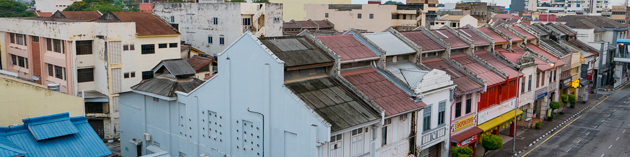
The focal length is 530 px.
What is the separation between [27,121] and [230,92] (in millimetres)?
11039

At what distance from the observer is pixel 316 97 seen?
98.8ft

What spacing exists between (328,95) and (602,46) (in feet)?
198

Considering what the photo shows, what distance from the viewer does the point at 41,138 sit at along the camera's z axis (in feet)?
88.0

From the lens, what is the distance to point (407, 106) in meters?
33.1

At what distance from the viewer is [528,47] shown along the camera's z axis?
60.8 metres

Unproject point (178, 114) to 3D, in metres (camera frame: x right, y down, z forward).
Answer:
(-9.37, 2.45, 36.72)

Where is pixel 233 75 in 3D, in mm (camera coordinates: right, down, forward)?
(-4934, -194, 32438)

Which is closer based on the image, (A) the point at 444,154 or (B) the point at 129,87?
(A) the point at 444,154

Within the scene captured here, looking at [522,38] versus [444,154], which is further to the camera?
[522,38]

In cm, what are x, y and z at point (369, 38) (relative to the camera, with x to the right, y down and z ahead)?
(405, -299, 3962)

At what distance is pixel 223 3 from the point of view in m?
65.9

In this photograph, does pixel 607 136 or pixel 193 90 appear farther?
pixel 607 136

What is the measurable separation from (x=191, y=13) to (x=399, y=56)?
3744 centimetres

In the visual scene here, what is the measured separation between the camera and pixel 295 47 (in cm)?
3278

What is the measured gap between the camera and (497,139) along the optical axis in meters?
40.8

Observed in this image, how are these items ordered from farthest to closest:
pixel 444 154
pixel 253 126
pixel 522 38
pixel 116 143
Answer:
pixel 522 38
pixel 116 143
pixel 444 154
pixel 253 126

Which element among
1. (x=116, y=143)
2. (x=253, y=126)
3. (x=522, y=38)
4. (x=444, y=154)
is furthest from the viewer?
(x=522, y=38)

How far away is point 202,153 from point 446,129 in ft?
56.7

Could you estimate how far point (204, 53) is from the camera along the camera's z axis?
2473 inches

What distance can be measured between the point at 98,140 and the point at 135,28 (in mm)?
22645

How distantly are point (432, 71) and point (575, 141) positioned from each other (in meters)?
20.9

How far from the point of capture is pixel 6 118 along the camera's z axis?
29.2m
